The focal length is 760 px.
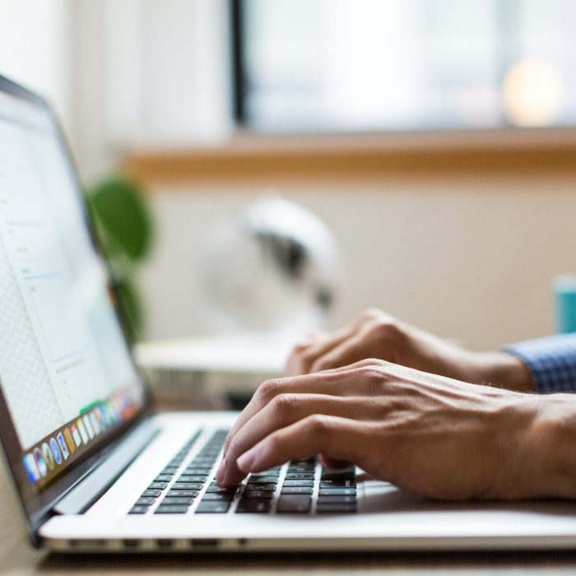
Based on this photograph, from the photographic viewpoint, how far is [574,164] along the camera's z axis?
151 cm

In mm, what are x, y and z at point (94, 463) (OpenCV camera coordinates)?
(-125, 113, 491)

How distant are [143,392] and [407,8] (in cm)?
133

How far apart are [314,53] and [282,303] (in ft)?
2.92

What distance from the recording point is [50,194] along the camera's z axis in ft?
2.05

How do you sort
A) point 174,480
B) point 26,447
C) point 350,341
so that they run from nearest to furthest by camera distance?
1. point 26,447
2. point 174,480
3. point 350,341

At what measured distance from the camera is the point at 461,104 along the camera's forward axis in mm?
1780

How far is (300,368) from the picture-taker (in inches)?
24.4

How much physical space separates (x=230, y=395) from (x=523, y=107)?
4.04ft

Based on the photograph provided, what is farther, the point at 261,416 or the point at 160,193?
the point at 160,193

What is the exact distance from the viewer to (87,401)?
0.54 meters

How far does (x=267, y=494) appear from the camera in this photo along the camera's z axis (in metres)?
0.42

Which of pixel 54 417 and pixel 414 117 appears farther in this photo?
pixel 414 117

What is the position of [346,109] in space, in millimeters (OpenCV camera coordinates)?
(135, -409, 1747)

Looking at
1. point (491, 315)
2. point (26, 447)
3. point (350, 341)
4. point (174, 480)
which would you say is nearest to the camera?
point (26, 447)

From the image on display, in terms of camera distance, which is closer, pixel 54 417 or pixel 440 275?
pixel 54 417

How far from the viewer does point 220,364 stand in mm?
845

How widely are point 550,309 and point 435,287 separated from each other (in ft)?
0.75

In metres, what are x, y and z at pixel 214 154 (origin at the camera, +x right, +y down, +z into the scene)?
(-0.15, -0.28, 1.58)

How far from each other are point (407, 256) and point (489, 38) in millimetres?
614

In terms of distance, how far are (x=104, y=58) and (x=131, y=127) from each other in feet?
0.51

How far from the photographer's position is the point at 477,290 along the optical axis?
153 centimetres

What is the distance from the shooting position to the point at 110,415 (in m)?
0.59
